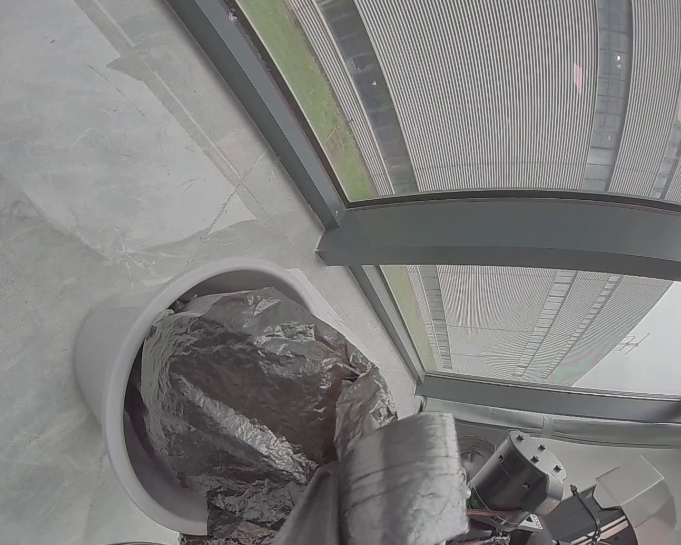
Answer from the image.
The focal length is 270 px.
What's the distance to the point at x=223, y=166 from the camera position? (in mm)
462 mm.
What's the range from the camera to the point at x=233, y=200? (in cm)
48.4 cm.
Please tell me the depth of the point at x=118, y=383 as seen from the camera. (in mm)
113 mm.
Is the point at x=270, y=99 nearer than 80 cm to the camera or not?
Yep.
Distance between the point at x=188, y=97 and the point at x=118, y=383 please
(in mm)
458 mm.
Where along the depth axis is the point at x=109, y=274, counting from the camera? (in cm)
29.0 cm.
